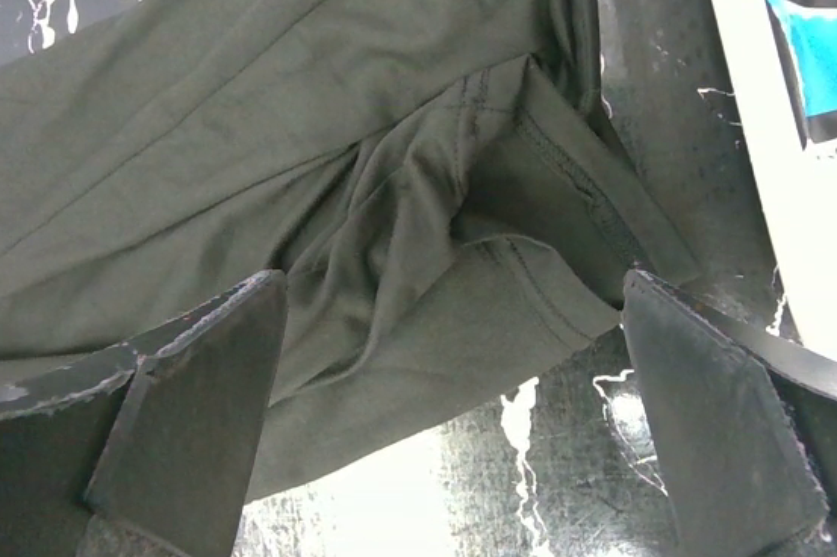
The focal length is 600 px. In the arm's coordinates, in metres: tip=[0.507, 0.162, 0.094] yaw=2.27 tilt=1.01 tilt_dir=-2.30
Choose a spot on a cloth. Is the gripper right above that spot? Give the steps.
Cloth: at (351, 103)
Spot straight below the gripper: (497, 285)
Offset right in the picture ≈ -0.057 m
Offset up in the picture ≈ 0.072 m
Picture right, in the arm's axes = (cos(yaw), sin(yaw)) = (cos(2.27), sin(2.27)) = (-0.644, 0.765)
Picture up, in the arm's axes = (-sin(yaw), cos(yaw)) = (-0.765, -0.644)
Move = offset right · picture right + offset up · picture up = -0.057 · (-0.644, 0.765) + 0.072 · (-0.765, -0.644) = (-0.018, -0.090) m
Target = tip + move = (0.507, 0.162) + (-0.018, -0.090) = (0.489, 0.072) m
Distance to move = √((-0.018)² + (-0.090)²) = 0.092 m
Lined up (within 0.02 m)? 0.092 ≥ 0.02, so no
